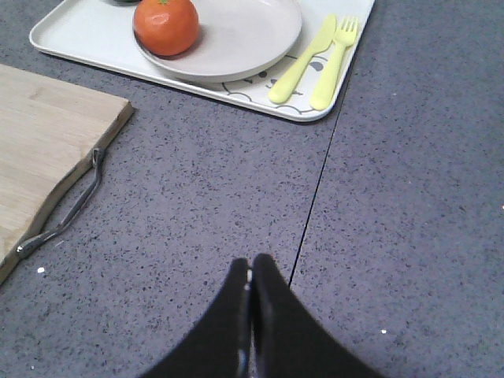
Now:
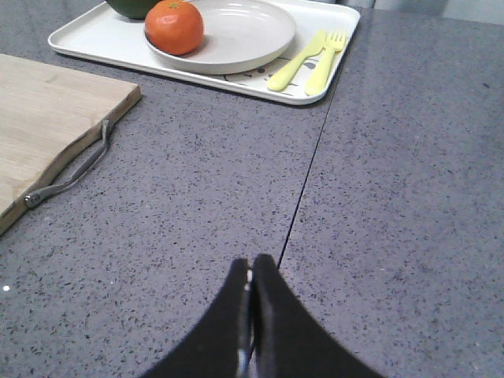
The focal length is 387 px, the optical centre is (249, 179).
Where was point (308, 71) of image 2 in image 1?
[315, 74]
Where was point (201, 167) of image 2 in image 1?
[198, 203]
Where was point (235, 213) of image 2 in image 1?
hidden
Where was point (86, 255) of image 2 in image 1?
[82, 314]
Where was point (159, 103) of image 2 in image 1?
[152, 119]
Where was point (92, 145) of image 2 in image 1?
[83, 176]
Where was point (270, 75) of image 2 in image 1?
[273, 82]
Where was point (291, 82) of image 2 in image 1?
[296, 90]
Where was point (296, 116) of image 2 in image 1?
[300, 136]
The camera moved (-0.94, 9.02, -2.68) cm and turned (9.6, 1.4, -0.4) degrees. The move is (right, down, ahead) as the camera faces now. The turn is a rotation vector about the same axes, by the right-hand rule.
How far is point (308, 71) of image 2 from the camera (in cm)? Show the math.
In image 1: (315, 74)
Lens distortion: small
Without the rotation = (315, 74) rotated by (-9.6, -1.4, 0.4) degrees = (304, 142)
Disparity in y = 142 - 71 = 71 px
Pixels from centre = 142 - 179 = -37 px
Depth = (focal length * move down - pixels from centre * move ahead) / disparity = (387 * 9.02 - (-37) * (-2.68)) / 71 = (3490.74 - 99.16) / 71 = 3391.58 / 71 = 47.8 cm
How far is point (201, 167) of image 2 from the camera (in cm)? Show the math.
In image 1: (198, 203)
Lens distortion: small
Without the rotation = (198, 203) rotated by (-9.6, -1.4, 0.4) degrees = (187, 269)
Disparity in y = 269 - 167 = 102 px
Pixels from centre = 269 - 179 = 90 px
Depth = (focal length * move down - pixels from centre * move ahead) / disparity = (387 * 9.02 - 90 * (-2.68)) / 102 = (3490.74 - (-241.2)) / 102 = 3731.94 / 102 = 36.6 cm
